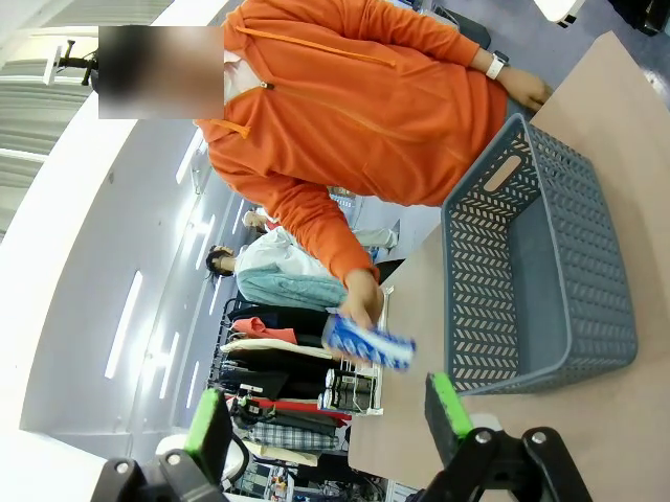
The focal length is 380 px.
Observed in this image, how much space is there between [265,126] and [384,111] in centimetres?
21.3

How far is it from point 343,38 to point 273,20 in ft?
0.421

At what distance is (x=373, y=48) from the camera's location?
1.928 ft

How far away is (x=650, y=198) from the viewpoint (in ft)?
1.030

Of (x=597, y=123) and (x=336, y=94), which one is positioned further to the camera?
(x=336, y=94)

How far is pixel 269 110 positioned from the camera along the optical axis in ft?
2.042

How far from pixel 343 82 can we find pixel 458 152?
241mm

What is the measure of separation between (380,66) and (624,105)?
0.399m

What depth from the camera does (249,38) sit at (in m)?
0.572

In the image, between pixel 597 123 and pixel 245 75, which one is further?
pixel 245 75

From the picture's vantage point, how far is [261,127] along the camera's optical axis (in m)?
0.648

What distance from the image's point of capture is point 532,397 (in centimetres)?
43.5

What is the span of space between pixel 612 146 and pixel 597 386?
0.300 m

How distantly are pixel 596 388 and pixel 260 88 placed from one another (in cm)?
66.7

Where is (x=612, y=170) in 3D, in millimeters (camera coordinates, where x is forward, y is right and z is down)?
(381, 352, -111)

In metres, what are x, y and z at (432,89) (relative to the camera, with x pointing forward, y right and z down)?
(0.611, 0.172, -0.299)

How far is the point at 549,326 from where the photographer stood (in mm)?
446

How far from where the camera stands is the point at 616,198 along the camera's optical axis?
14.57 inches

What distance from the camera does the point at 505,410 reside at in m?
0.482

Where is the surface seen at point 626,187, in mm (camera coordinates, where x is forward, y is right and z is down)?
(354, 349, -85)
